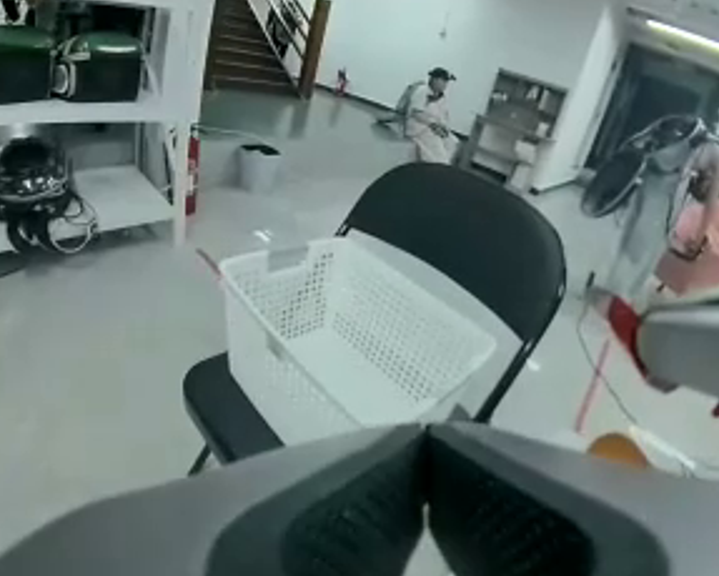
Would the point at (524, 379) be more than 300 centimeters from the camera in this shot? no
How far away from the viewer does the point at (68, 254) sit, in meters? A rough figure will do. 1.40 meters
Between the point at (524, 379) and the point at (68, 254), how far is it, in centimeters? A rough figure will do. 189 centimeters
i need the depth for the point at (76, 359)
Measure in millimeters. 1039 millimeters
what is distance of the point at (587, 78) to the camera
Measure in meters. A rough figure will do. 3.37 meters
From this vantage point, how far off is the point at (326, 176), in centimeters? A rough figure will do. 281 centimeters
